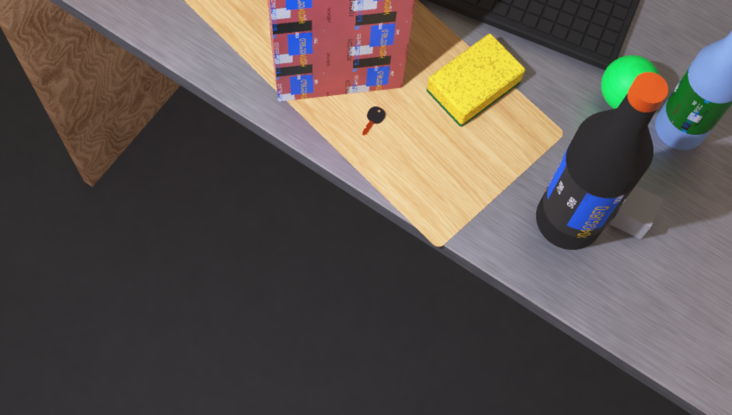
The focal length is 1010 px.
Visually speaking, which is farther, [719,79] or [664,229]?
[664,229]

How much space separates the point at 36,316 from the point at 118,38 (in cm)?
79.6

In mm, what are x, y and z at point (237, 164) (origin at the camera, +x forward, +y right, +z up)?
(1953, -249, 83)

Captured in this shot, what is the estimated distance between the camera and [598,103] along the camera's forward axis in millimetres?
1190

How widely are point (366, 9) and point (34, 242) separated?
3.572 ft

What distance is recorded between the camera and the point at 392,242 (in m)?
1.906

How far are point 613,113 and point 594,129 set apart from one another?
26 millimetres

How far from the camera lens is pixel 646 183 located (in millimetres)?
1153

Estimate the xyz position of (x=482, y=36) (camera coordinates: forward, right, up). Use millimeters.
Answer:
(1218, 140, 206)

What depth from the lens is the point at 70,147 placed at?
176.6 cm

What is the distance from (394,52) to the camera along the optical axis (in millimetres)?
1106

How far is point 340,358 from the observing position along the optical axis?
1.818 meters

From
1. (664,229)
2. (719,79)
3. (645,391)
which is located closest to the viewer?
(719,79)

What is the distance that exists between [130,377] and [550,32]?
1004 millimetres

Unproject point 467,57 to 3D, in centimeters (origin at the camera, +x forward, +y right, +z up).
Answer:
(116.7, 11.8, 17.4)

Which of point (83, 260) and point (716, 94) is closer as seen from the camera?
point (716, 94)

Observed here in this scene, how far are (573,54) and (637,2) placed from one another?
0.362ft

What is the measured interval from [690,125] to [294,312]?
3.025 feet

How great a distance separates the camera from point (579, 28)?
3.960ft

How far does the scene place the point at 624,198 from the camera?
39.35 inches

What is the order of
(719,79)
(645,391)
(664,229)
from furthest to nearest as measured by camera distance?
(645,391) → (664,229) → (719,79)

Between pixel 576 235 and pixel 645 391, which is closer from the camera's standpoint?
pixel 576 235

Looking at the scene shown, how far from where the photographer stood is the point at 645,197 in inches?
43.48
